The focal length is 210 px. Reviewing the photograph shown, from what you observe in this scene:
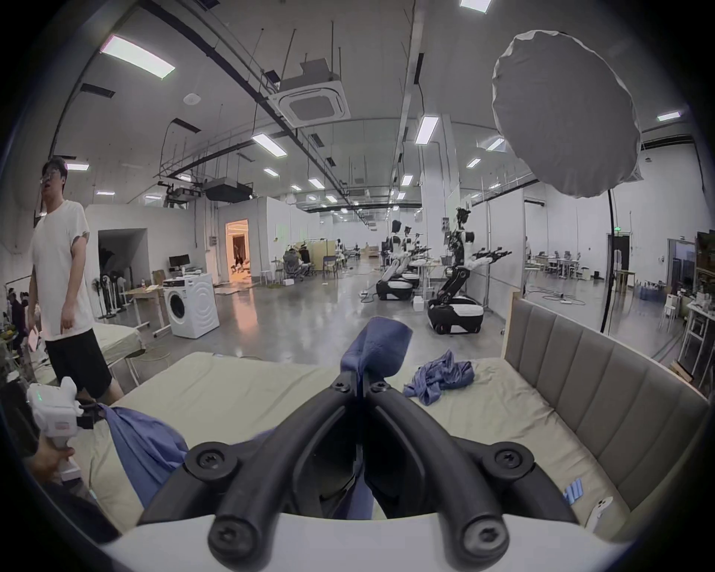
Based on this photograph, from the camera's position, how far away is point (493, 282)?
9.431 ft

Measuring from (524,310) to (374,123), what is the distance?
7.169 metres

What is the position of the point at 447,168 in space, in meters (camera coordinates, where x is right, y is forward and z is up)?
(2.683, 5.323, 3.530)

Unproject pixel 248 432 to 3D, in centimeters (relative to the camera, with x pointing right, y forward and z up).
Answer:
(-39.0, 57.5, -52.3)

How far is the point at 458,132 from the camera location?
5552mm

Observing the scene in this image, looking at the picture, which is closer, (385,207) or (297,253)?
(297,253)

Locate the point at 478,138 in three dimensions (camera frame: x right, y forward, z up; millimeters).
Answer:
(4426, 5681, 5412)

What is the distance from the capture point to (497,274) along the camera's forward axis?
2.745 metres

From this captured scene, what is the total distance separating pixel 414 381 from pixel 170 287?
124.57 inches

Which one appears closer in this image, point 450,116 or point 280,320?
point 280,320

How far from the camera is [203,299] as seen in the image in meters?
2.506

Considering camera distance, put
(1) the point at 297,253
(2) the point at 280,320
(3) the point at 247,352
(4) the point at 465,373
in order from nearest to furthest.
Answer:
(4) the point at 465,373 → (3) the point at 247,352 → (2) the point at 280,320 → (1) the point at 297,253

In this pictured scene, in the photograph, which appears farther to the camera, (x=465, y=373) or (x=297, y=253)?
(x=297, y=253)

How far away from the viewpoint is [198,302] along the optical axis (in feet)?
7.878

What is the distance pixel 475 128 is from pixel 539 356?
791.9cm

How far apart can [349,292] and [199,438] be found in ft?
15.366

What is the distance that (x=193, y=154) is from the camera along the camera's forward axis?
5131mm

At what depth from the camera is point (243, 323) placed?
304.6cm

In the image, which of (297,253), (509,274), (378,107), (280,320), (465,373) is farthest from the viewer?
(297,253)

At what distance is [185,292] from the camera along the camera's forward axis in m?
2.185

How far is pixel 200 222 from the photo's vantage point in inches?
243.04

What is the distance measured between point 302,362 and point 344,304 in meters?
2.153

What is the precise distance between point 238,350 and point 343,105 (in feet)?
12.095
